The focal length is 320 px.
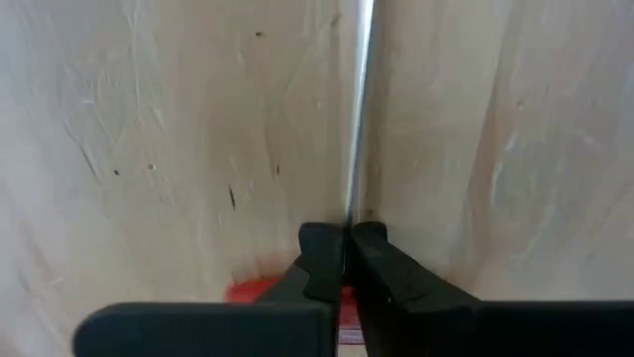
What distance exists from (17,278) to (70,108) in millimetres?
60

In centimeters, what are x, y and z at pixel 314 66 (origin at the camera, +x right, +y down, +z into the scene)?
(-0.1, -2.3, 6.4)

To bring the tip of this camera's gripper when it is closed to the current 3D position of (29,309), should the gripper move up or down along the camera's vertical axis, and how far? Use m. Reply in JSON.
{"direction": "down", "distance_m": 0.021}

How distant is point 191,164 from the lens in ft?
0.241

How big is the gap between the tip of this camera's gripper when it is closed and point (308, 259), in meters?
0.035

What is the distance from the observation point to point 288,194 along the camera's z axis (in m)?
0.077

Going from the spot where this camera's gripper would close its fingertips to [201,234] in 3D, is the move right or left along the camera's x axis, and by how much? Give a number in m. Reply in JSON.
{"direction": "left", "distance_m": 0.040}

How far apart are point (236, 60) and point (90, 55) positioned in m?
0.029

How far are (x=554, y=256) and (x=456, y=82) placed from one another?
0.056 meters

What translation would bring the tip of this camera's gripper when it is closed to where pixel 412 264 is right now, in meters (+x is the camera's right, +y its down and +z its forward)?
(0.012, 0.000, -0.035)

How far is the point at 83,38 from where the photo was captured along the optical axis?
6.2 centimetres

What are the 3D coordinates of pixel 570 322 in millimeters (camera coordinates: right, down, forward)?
(28, 16, 36)

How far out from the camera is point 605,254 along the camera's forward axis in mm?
84

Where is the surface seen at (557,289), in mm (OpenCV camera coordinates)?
(68, 31, 91)

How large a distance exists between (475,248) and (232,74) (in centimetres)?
7.3

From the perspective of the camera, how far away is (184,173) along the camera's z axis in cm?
7.5

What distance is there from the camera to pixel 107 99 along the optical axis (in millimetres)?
67

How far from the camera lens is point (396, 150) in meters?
0.072

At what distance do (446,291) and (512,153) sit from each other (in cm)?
3.4

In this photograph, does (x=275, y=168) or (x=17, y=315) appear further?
(x=17, y=315)

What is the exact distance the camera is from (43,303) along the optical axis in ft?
0.319

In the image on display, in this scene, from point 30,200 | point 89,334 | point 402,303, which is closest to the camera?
point 89,334

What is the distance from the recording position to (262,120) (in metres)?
0.069

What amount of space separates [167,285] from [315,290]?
0.054 metres

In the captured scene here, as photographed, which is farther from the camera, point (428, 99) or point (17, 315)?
point (17, 315)

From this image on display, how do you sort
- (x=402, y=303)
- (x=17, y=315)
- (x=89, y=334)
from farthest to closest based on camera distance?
(x=17, y=315) > (x=402, y=303) > (x=89, y=334)
